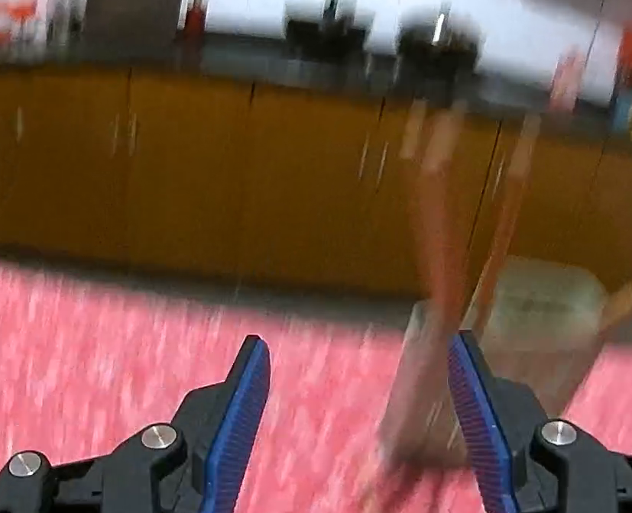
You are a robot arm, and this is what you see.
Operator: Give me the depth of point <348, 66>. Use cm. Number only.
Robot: 144.5
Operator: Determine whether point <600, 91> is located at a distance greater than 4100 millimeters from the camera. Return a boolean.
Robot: false
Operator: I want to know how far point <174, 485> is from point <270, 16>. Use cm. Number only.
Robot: 188.7
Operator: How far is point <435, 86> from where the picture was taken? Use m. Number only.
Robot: 1.406
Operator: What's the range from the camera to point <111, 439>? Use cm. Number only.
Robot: 31.0
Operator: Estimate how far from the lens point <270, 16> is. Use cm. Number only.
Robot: 167.8
